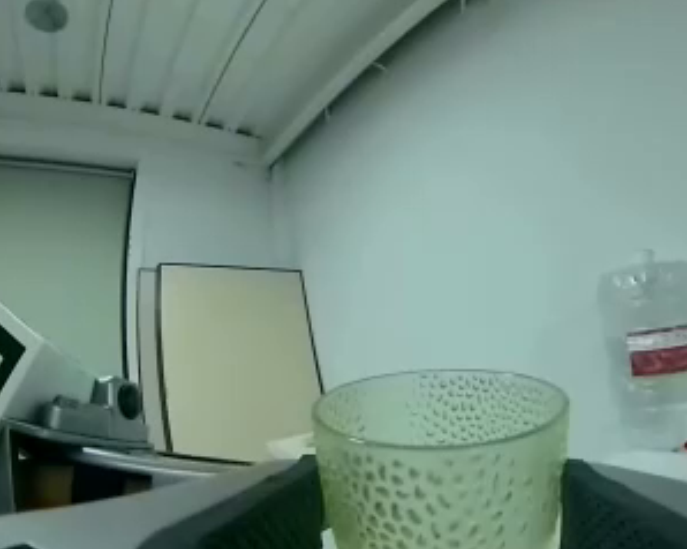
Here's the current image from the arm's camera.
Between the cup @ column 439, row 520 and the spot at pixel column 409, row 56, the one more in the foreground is the cup @ column 439, row 520.
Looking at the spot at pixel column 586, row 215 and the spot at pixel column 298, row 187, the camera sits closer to the spot at pixel column 586, row 215.
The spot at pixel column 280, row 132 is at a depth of 8.2 ft.
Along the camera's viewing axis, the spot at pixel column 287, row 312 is 7.3 ft out.
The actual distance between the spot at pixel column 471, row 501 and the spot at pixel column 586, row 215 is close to 3.6 ft.
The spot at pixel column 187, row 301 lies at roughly 6.5 ft from the camera.
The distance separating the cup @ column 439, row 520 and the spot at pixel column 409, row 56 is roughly 6.5 ft.
